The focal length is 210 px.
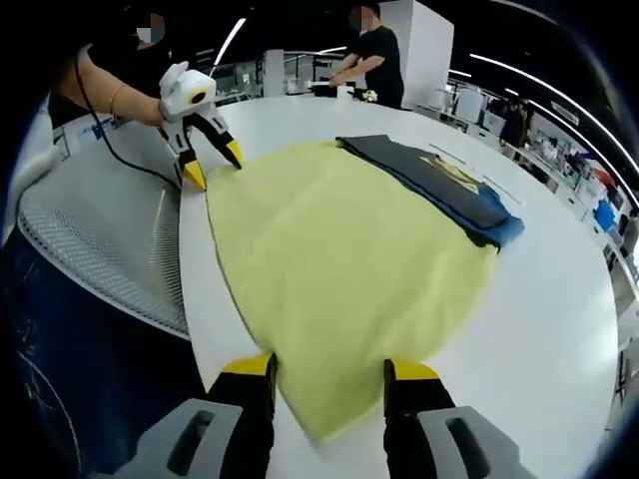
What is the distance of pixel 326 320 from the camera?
5.40 inches

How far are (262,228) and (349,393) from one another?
0.528ft

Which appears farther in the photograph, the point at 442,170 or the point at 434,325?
the point at 442,170

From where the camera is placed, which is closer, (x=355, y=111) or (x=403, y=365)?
(x=403, y=365)

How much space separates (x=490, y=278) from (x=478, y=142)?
34.74 inches

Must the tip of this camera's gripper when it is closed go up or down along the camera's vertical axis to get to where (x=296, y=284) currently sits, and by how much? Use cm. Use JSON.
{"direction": "up", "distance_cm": 3.5}

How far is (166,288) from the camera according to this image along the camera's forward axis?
144 mm

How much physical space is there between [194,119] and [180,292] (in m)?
0.27

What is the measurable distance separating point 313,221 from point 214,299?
0.12 meters

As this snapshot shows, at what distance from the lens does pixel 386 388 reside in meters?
0.09

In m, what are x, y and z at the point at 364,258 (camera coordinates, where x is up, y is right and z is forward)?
(-0.001, 0.031, 0.171)

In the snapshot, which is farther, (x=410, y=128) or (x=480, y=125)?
(x=480, y=125)

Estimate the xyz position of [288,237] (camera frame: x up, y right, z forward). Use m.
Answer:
(0.019, -0.035, 0.187)

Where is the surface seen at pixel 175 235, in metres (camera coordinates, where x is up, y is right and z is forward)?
(0.028, -0.183, 0.207)

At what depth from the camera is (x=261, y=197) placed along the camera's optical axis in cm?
23.3

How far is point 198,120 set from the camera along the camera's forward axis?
231 millimetres

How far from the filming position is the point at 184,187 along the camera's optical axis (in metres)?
0.27

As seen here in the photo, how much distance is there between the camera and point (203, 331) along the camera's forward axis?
13.1cm

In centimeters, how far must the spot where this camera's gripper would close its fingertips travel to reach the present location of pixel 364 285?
4.7

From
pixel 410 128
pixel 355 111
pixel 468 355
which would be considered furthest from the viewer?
pixel 355 111

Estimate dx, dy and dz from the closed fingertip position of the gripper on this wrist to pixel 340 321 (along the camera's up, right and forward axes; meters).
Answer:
(0.013, -0.002, 0.008)

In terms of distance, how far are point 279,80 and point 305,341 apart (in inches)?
216.23

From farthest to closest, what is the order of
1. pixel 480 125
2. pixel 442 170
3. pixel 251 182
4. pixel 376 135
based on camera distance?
1. pixel 480 125
2. pixel 376 135
3. pixel 442 170
4. pixel 251 182

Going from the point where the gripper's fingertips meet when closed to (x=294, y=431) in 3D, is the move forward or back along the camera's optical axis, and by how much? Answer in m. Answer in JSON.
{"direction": "back", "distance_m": 0.037}

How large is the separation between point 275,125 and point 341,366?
59.7 cm

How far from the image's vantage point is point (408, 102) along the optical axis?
2133 millimetres

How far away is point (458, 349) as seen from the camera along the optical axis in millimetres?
116
